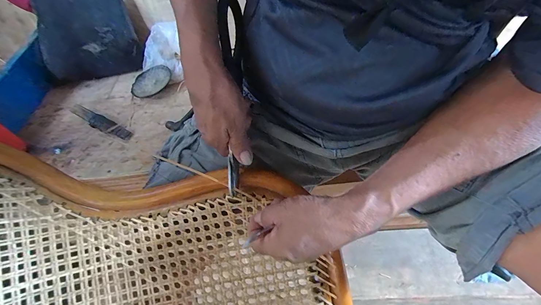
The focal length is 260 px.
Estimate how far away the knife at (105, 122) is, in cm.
53.4
